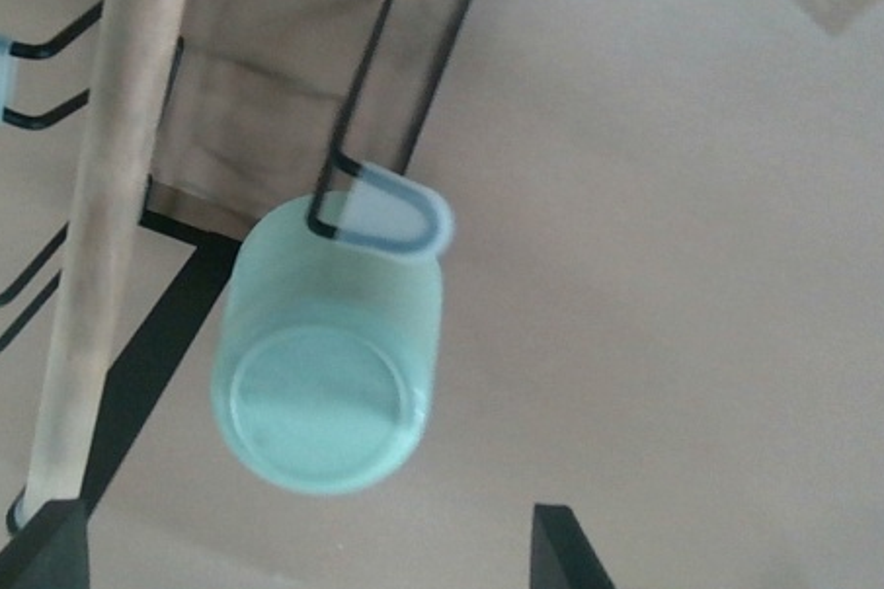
Measure how far the sage green cup at <324, 369> is from the gripper's fingertips. Report lengths in cm. Reply in plain English. The gap is 3.8 cm.
